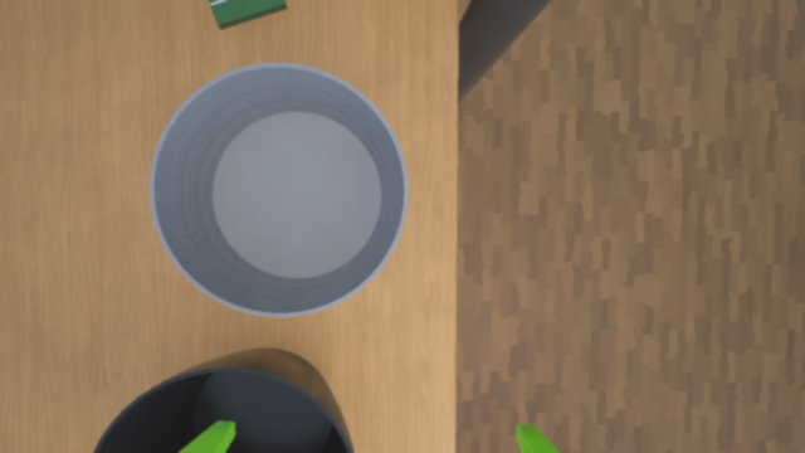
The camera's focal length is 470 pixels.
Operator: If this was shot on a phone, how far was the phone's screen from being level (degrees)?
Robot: 5
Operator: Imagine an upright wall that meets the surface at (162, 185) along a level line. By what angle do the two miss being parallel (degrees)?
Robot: 3
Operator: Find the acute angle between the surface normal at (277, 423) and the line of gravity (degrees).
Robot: 0
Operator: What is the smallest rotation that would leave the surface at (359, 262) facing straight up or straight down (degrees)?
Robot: 77
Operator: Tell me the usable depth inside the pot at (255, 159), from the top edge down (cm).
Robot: 10.7
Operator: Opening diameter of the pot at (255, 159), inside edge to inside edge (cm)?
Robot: 21.8
